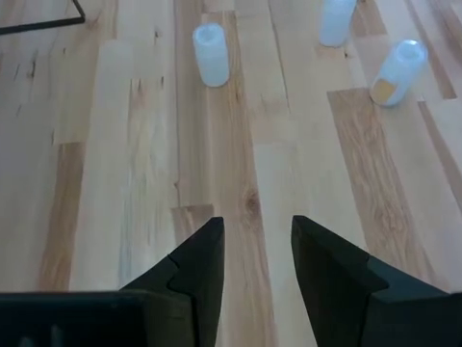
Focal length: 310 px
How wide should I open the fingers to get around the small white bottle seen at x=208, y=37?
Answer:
3.3cm
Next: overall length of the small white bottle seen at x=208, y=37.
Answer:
6.5cm
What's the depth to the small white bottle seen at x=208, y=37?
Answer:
30.3cm
